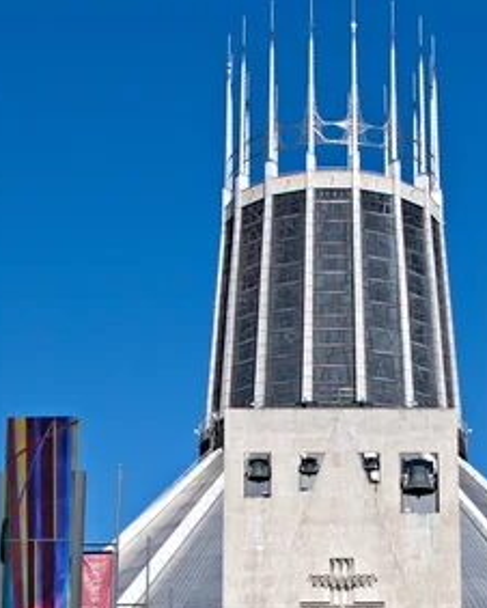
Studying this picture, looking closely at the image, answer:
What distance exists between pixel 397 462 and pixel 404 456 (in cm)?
33

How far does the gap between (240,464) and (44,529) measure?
2126 centimetres

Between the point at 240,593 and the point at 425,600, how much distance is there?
15.9ft

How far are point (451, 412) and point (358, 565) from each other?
5.71 metres

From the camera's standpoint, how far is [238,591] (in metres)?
46.6

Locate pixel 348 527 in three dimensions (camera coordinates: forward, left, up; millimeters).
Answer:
(46171, -2705, -5791)

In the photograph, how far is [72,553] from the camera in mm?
27200

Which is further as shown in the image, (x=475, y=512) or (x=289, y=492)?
(x=475, y=512)

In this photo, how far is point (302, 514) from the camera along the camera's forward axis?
46.8m

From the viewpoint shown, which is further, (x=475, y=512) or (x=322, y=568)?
(x=475, y=512)

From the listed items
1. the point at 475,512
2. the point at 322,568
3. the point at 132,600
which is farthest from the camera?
the point at 475,512

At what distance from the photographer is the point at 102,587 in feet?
100.0

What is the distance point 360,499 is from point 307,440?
2496mm

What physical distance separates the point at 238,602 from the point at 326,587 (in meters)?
2.51

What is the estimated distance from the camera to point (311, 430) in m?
48.4

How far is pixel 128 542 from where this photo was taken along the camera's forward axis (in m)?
72.8

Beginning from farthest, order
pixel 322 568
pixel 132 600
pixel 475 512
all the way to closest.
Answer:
pixel 475 512, pixel 132 600, pixel 322 568

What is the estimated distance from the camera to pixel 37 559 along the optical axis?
27.1m

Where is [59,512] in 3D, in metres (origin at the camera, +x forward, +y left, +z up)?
(27.35, 2.81, -3.17)

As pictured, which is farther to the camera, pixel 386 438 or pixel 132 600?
pixel 132 600

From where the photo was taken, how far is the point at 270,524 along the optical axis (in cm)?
4741

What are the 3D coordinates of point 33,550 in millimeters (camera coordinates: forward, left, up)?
(27157, 3181, -3740)

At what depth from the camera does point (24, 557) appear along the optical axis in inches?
1069
